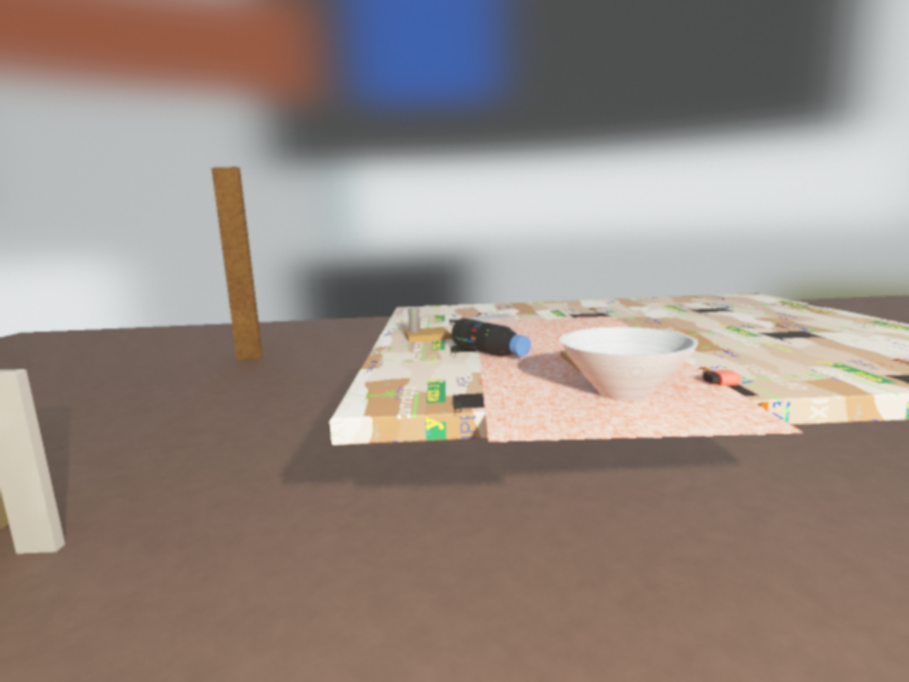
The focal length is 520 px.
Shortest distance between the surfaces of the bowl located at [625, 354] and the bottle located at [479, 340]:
11.2 cm
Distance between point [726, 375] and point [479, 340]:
33.6 cm
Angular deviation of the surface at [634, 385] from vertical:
39°
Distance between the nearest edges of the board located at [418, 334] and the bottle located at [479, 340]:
6.0 cm
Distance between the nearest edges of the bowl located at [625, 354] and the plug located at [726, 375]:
5.6 cm
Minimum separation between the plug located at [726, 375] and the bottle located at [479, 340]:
22.8 cm
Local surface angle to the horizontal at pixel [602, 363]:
57°
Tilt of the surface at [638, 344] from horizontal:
55°
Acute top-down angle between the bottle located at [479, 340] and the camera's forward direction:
36°
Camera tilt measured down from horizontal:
12°
